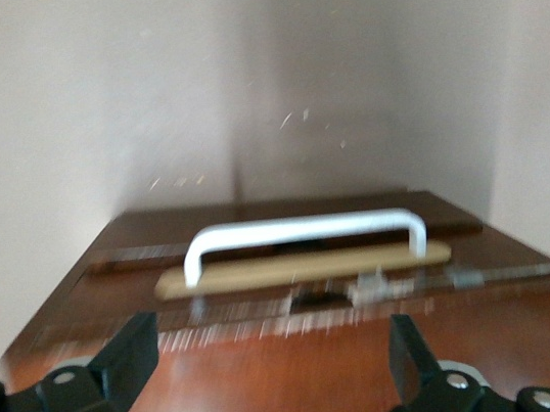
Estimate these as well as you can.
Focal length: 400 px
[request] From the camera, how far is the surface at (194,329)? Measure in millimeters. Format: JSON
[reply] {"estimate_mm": 218}
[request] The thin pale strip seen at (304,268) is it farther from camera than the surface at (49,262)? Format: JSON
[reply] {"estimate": false}
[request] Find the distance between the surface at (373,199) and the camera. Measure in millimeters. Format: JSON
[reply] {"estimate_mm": 410}
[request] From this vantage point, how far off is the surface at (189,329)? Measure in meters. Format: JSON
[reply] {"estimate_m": 0.22}
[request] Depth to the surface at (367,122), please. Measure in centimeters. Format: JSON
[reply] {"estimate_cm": 41}
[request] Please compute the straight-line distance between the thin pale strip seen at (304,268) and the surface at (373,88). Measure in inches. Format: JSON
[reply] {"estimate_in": 9}
